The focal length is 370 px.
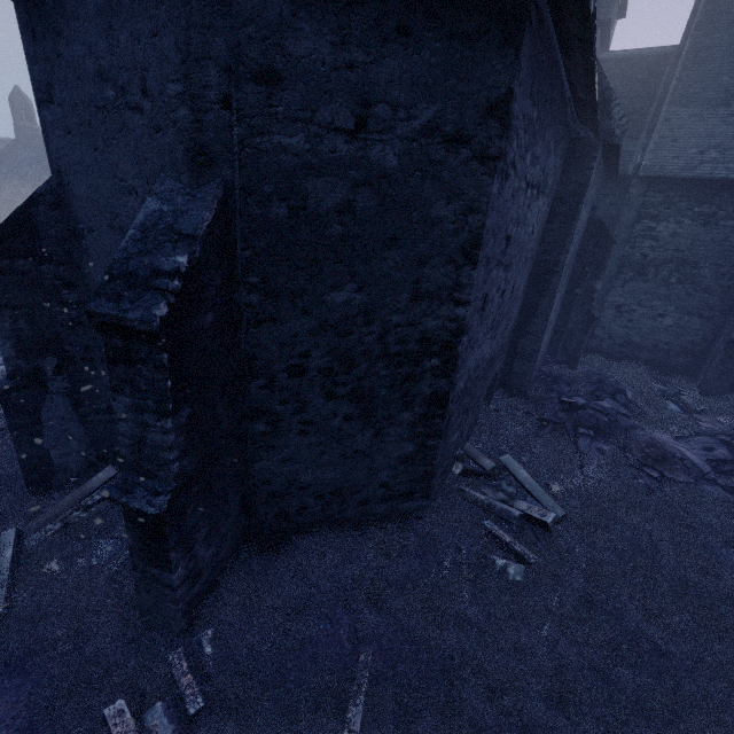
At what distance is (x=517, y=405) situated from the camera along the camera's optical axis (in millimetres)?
10586

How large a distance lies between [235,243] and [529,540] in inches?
242

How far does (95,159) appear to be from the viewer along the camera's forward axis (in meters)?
4.19

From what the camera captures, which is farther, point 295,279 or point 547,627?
point 547,627

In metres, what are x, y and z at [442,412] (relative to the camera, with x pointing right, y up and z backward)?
(1.13, -0.68, -5.54)

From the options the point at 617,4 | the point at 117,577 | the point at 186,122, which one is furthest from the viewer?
the point at 617,4

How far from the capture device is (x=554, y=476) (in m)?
7.95

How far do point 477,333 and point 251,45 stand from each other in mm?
4456

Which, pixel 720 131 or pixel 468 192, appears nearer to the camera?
pixel 468 192

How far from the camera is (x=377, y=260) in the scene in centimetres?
430

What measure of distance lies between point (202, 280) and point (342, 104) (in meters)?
2.17

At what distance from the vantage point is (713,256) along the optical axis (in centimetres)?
1243

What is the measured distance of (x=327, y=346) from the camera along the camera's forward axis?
14.9ft

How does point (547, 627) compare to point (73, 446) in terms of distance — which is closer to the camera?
point (547, 627)

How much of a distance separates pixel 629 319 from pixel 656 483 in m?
8.42

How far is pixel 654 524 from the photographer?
6.64 m

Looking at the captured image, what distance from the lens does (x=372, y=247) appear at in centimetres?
421

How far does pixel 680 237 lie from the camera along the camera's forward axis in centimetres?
1273

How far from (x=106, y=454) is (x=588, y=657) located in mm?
7624

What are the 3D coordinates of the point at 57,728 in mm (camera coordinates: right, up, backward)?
(-2976, -3484, -3533)

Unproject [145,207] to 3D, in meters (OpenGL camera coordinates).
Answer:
(-2.11, 1.52, -3.49)

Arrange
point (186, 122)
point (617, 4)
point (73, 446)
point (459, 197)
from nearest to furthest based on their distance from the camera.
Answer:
point (186, 122) < point (459, 197) < point (73, 446) < point (617, 4)

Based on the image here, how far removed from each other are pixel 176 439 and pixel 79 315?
3.28 meters
